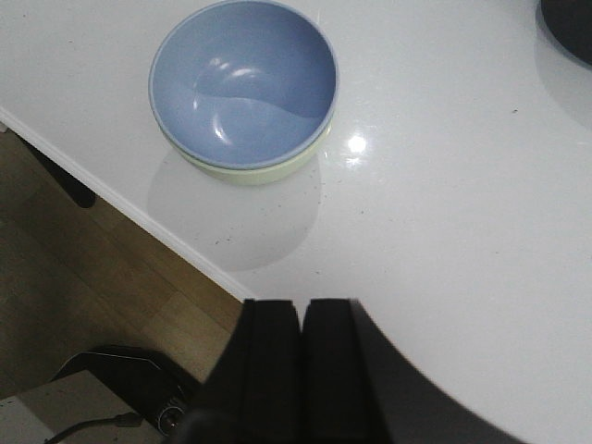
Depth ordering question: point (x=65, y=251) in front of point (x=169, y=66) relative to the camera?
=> no
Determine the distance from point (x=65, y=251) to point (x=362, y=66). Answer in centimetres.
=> 101.1
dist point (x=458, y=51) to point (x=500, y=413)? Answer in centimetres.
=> 31.3
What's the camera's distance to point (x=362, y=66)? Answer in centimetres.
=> 42.6
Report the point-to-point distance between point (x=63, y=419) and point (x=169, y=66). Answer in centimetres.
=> 59.8
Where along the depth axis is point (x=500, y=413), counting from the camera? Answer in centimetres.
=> 30.3
